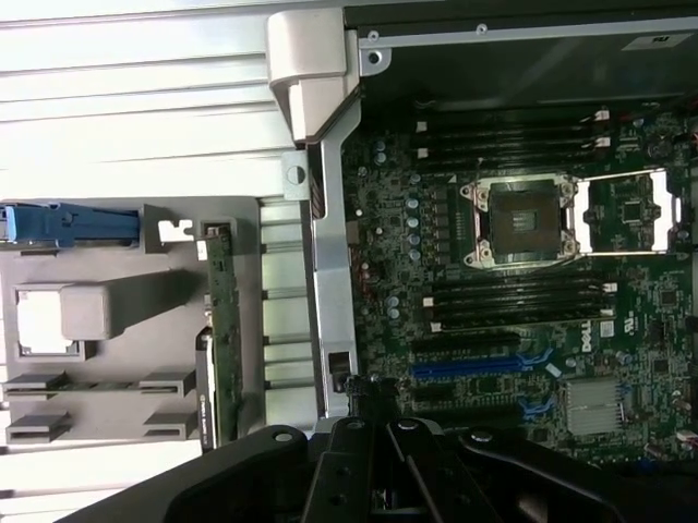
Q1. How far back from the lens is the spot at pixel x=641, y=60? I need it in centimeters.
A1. ~26.2 centimetres.

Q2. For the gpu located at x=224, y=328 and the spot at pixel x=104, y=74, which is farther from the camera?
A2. The spot at pixel x=104, y=74.

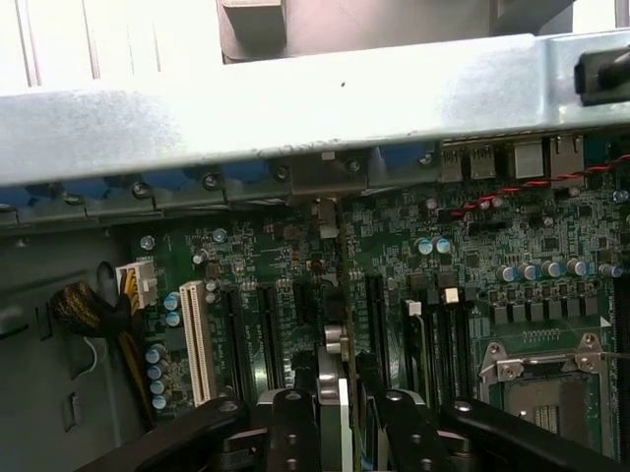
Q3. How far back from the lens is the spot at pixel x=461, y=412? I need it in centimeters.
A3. ~9.6 centimetres.

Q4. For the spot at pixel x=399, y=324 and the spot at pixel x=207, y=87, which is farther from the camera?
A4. The spot at pixel x=399, y=324.

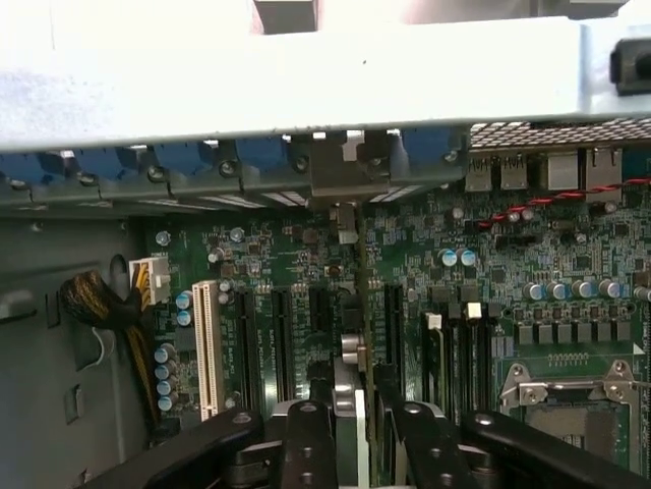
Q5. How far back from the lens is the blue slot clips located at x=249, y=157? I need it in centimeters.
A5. ~9.8 centimetres.

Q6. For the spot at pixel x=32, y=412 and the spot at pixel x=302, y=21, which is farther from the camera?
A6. The spot at pixel x=302, y=21.

